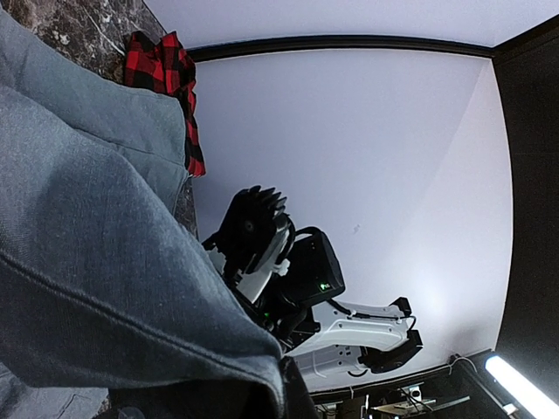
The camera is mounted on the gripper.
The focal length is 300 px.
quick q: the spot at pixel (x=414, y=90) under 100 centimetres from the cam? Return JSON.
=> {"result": true}
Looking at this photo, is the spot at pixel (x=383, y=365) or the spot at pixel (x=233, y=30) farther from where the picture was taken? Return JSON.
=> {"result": "spot at pixel (x=233, y=30)"}
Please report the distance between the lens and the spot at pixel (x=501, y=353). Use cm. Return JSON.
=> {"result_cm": 76.6}
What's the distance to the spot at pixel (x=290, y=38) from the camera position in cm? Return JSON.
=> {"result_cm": 69.3}
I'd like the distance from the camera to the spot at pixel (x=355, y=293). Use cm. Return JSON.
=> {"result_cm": 77.3}
